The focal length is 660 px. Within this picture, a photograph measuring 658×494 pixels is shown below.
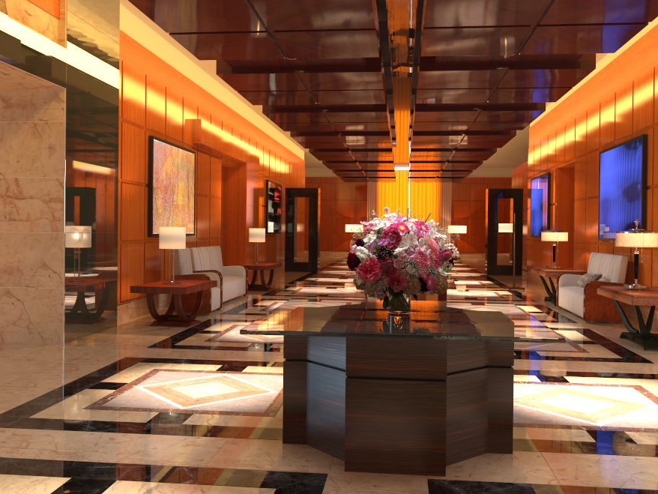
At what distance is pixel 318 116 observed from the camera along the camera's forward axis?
11.8m

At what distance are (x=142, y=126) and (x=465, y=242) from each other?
23.1 m

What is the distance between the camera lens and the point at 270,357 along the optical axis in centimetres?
650

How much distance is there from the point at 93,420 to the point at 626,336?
5901mm

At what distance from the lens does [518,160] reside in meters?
26.9

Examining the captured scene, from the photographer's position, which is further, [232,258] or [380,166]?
[380,166]

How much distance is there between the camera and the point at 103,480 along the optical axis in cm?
332

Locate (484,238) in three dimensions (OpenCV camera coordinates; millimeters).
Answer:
(7140, -382, 30469)

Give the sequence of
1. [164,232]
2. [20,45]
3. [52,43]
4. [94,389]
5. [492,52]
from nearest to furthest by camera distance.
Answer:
[94,389], [20,45], [52,43], [492,52], [164,232]

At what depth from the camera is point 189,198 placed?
36.9 ft

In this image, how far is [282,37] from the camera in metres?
6.96

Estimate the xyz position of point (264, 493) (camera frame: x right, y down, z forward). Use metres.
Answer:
(-0.31, 1.17, 3.17)

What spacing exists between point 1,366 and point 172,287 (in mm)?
2436

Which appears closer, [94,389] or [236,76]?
[94,389]

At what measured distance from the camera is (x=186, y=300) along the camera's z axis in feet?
31.4

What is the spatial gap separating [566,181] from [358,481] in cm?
1218

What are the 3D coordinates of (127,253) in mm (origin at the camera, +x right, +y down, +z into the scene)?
(-2693, 89, 8866)

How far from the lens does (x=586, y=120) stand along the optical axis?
11.9 meters

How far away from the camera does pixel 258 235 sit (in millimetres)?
13408

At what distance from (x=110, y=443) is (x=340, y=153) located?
46.5 ft

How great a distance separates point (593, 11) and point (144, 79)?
603 cm

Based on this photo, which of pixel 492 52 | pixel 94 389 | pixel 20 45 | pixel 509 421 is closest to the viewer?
pixel 509 421

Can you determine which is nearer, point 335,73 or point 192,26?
point 192,26
